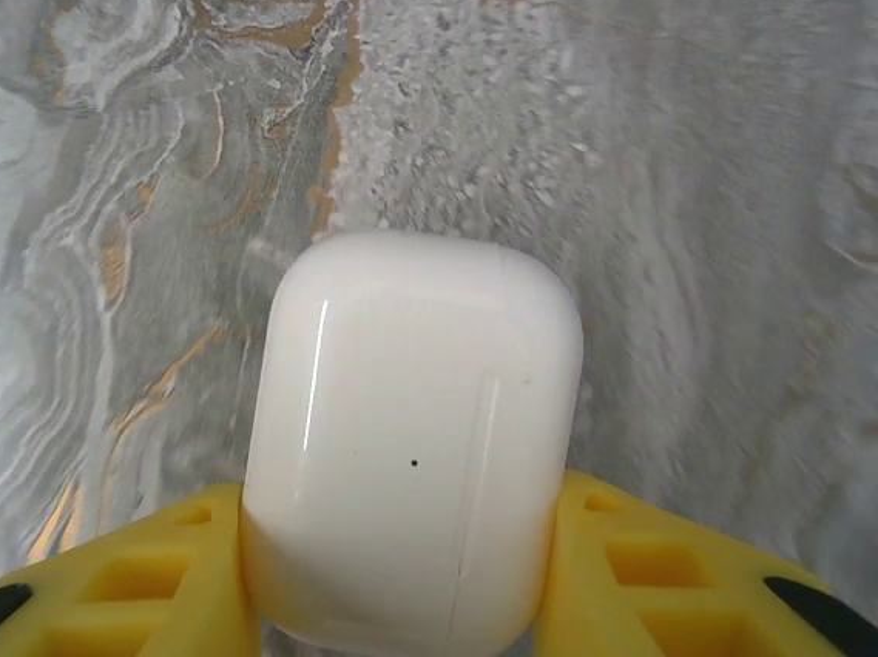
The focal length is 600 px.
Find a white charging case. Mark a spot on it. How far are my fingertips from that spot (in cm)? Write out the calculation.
Where the fingertips would meet: pixel (393, 515), depth: about 9.3 cm
White charging case: pixel (417, 395), depth: about 7.7 cm
Forward = object depth - fingertip depth = 7.7 - 9.3 = -1.6 cm
Right of the fingertips: about 0.3 cm
Down from the fingertips: about -2.2 cm
Total distance = sqrt(forward^2 + right^2 + down^2) = sqrt((-1.6)^2 + 0.3^2 + (-2.2)^2) = 2.7 cm
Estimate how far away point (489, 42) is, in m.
0.117
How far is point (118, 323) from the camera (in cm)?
10.8
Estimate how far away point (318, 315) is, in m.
0.078
